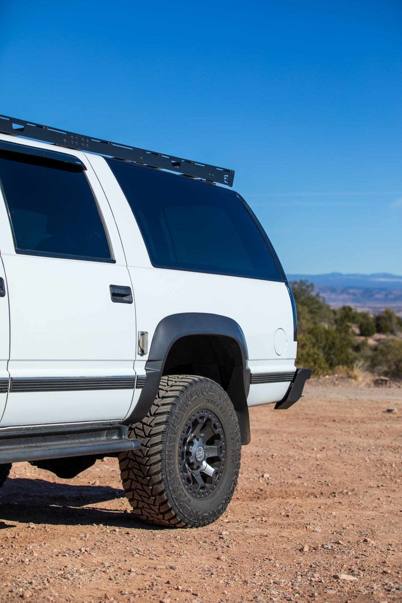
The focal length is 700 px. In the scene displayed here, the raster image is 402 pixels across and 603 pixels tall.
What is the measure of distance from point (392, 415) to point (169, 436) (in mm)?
7914

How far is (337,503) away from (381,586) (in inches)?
93.9

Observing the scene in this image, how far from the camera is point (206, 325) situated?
4.54 meters

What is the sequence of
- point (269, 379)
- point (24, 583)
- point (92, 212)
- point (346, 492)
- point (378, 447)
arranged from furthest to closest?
point (378, 447) → point (346, 492) → point (269, 379) → point (92, 212) → point (24, 583)

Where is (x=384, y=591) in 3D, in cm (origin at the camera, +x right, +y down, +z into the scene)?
(86, 136, 326)

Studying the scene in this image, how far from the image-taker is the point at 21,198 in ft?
12.7

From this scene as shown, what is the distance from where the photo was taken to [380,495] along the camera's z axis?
5996 millimetres

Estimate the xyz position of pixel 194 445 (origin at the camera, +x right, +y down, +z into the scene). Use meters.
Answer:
(-0.04, 0.93, 4.52)

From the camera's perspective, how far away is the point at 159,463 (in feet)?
13.9

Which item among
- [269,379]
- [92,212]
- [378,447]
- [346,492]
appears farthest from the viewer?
[378,447]

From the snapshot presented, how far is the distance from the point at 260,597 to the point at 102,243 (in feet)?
7.06

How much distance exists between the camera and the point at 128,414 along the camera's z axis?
13.8ft

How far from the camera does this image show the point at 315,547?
4.09m

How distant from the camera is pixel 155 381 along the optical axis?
4254mm

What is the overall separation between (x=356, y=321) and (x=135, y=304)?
63.6 metres

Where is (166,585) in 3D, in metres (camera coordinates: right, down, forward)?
(-0.16, 1.35, 3.32)

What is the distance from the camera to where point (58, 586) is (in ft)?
10.6

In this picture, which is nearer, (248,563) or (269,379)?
(248,563)

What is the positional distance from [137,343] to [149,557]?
46.9 inches

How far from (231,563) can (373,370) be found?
75.5ft

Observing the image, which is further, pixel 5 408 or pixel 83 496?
pixel 83 496

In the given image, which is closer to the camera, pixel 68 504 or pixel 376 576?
pixel 376 576

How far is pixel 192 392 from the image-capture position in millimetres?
4477
